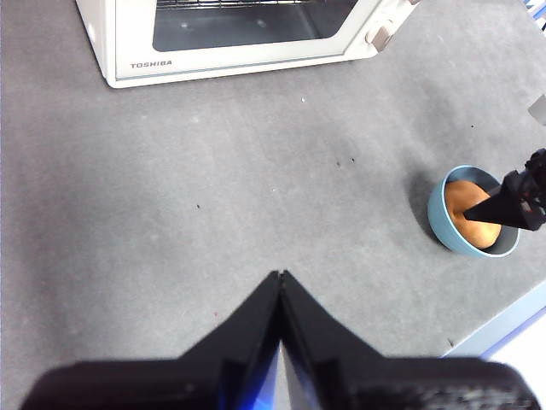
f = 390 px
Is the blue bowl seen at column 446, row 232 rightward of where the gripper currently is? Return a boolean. true
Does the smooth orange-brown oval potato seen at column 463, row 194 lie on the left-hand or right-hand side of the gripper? I'd say right.
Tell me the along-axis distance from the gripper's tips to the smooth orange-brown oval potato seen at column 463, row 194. Roughly 34.9 centimetres.
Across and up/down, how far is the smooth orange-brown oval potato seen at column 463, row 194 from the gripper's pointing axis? Shift 22.6 centimetres right and 8.4 centimetres down.
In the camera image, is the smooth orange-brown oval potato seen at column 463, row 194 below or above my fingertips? The smooth orange-brown oval potato seen at column 463, row 194 appears above the fingertips in the camera image.
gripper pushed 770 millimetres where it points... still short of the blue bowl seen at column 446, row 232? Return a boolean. false
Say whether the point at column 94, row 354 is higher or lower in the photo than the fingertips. In the photo, the point at column 94, row 354 appears lower than the fingertips.
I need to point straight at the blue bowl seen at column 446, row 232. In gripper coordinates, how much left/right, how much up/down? You'd move 20.1 centimetres right and 12.4 centimetres down.
